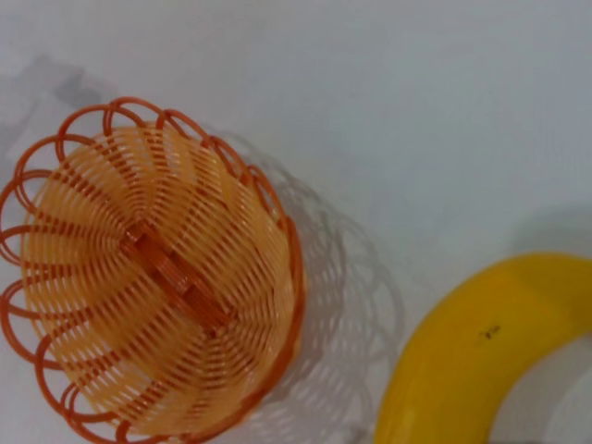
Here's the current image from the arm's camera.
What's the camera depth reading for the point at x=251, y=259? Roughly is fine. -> Roughly 0.26 m.
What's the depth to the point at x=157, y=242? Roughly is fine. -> That's 0.28 m.
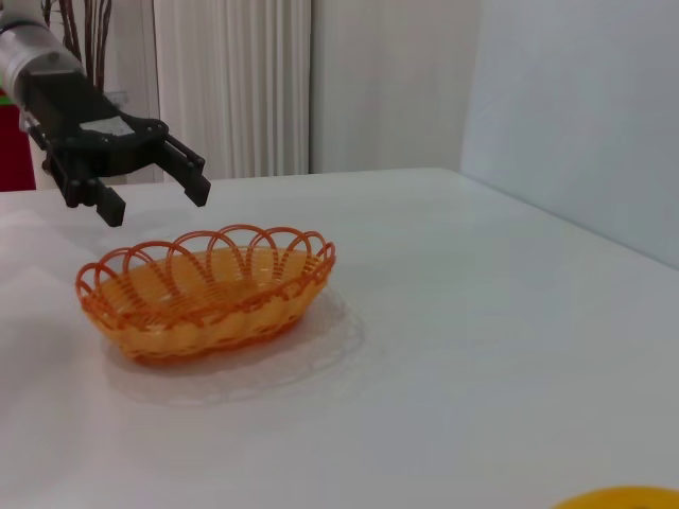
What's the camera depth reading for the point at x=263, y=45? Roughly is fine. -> Roughly 1.81 m.
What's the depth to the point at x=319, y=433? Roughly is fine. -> That's 0.33 m.
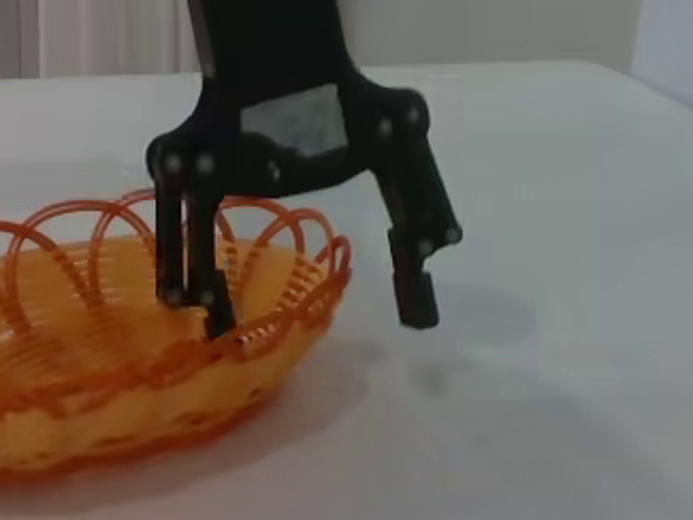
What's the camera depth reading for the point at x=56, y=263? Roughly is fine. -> Roughly 0.47 m.
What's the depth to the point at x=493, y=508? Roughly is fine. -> That's 0.39 m.
